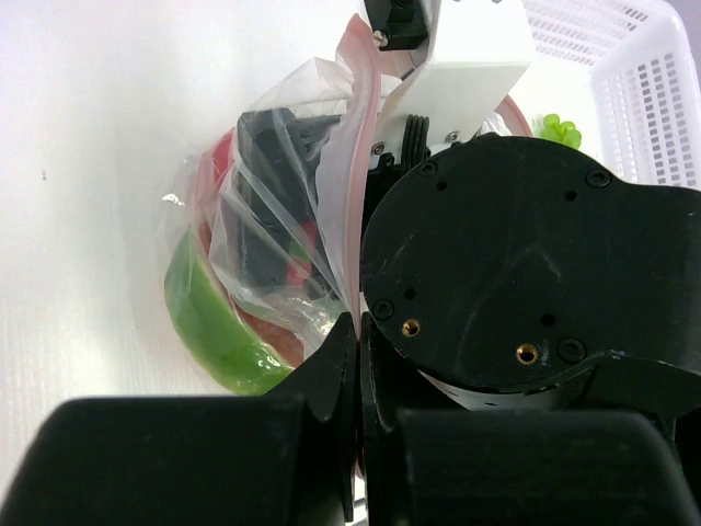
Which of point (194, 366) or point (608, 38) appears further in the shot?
point (608, 38)

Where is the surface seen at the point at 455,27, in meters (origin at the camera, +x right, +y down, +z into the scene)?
(0.033, -0.078, 0.140)

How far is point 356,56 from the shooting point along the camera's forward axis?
15.4cm

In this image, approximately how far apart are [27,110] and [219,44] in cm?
14.8

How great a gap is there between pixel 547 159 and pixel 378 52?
0.075 meters

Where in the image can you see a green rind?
[209,318]

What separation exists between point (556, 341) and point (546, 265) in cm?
1.6

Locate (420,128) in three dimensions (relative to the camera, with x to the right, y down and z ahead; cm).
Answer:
(2.4, -5.0, 15.7)

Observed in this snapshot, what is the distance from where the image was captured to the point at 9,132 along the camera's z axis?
0.910 feet

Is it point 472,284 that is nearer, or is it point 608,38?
point 472,284

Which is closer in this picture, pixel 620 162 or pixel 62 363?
pixel 62 363

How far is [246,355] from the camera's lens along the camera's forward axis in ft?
0.832

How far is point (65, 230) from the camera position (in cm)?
28.4

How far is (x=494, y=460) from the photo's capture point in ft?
0.101

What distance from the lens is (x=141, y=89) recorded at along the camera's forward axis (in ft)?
1.042

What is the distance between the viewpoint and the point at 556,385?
8.7 cm

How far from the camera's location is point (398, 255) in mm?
106

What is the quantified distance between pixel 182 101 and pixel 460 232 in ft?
0.993
